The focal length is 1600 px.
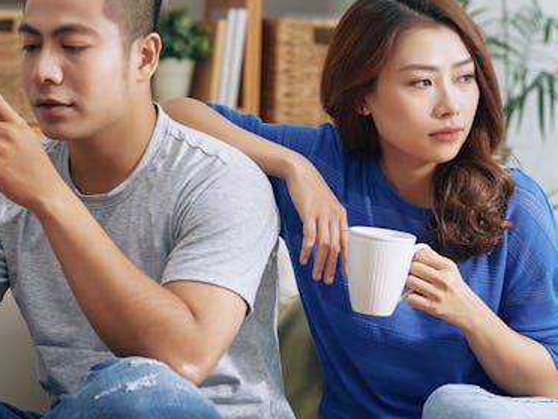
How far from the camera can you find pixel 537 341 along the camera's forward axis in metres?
2.15

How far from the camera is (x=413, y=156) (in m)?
2.23

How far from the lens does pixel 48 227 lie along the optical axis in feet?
6.13

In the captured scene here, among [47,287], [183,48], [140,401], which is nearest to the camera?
[140,401]

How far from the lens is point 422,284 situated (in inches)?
78.8

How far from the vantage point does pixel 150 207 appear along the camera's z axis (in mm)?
2058

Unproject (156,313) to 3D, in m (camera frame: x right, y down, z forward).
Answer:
(-0.14, 0.12, 1.87)

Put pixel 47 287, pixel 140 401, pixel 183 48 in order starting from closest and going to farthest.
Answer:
pixel 140 401 → pixel 47 287 → pixel 183 48

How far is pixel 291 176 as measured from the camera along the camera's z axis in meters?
2.17

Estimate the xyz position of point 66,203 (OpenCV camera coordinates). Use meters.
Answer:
(-0.25, -0.01, 1.87)

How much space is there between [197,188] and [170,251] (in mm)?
88

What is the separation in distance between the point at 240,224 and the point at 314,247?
0.57 feet

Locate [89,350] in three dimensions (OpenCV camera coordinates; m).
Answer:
(-0.25, 0.18, 2.07)

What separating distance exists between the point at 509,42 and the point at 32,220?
2979 mm

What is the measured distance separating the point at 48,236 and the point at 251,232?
273 mm

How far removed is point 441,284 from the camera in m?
2.01

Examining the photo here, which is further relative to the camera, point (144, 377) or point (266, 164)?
point (266, 164)

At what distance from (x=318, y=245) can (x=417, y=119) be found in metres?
0.23

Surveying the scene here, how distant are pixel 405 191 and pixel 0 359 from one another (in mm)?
613

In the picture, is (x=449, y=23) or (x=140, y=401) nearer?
(x=140, y=401)

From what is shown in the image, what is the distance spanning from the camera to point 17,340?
2.25 metres

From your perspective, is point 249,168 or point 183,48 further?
point 183,48

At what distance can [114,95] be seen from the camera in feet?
6.70
